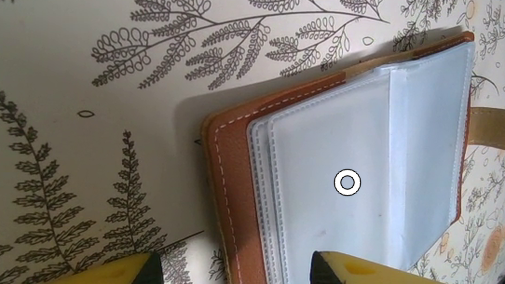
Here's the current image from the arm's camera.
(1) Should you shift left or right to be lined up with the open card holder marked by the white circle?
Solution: For the open card holder marked by the white circle, it's right.
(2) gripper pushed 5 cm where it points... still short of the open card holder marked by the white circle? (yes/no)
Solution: no
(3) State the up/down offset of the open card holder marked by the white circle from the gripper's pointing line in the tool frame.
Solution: A correction of 0.3 cm up.
